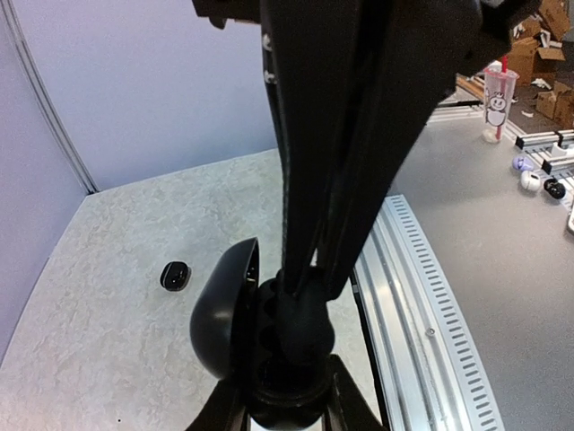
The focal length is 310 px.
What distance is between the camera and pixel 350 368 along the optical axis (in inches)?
13.15

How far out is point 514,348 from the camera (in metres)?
0.289

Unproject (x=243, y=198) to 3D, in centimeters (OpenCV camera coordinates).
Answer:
(-8.6, -2.6, 63.5)

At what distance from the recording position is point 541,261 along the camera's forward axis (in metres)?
0.368

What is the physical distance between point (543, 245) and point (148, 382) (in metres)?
0.659

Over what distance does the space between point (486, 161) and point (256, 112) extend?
0.578 m

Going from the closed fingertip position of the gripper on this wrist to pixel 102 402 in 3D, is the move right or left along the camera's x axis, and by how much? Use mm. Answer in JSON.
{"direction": "left", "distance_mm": 267}

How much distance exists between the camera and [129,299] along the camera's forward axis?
0.478 m

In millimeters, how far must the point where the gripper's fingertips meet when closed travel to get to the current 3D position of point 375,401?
283

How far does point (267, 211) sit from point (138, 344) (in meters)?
0.336

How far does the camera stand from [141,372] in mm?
369

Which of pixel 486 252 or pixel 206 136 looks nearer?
pixel 486 252

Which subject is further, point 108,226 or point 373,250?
point 108,226

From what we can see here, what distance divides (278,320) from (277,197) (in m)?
0.541

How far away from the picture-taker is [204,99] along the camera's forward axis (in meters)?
0.731

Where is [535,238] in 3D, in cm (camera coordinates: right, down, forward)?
(43.3, 4.7, 40.2)

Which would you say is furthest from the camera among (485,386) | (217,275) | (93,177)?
(93,177)

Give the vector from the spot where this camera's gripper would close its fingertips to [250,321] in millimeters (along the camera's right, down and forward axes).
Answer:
(-10, -20, -7)

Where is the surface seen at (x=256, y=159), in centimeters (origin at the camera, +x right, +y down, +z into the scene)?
(-6.9, -12.9, 75.1)

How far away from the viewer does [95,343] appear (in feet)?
1.356

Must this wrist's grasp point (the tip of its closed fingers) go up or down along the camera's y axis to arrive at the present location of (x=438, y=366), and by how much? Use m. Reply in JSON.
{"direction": "down", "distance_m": 0.136}

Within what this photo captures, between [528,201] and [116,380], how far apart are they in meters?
0.783

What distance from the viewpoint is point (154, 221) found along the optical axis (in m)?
0.637

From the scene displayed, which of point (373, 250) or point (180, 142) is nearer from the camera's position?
point (373, 250)

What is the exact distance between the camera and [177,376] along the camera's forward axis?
0.360 metres

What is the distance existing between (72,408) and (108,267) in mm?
298

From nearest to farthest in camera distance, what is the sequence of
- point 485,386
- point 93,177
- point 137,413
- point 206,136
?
point 485,386 < point 137,413 < point 206,136 < point 93,177
